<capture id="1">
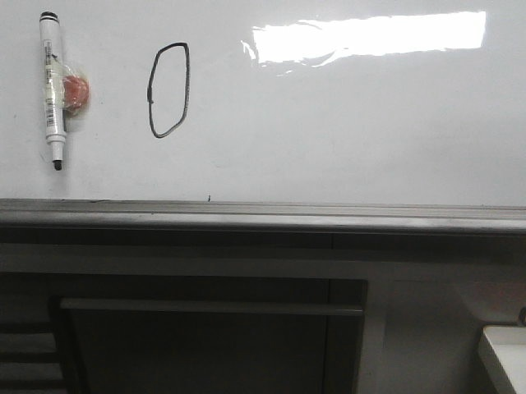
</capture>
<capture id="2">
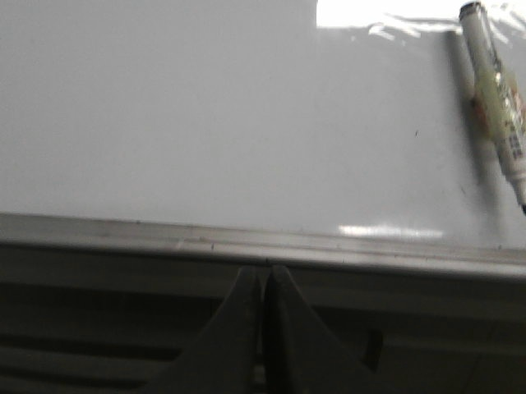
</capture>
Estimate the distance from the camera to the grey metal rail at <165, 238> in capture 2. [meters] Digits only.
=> 0.250
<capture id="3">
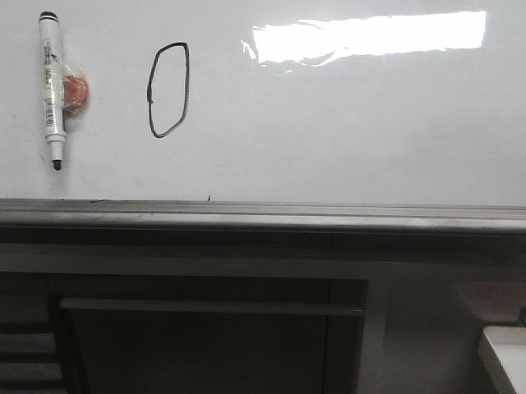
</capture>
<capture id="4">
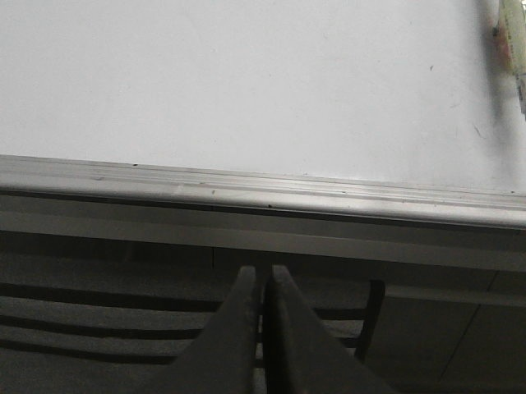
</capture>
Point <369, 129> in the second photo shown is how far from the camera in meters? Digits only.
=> 0.257
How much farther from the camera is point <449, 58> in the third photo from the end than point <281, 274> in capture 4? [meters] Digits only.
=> 0.157
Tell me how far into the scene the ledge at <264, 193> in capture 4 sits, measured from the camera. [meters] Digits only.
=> 0.236
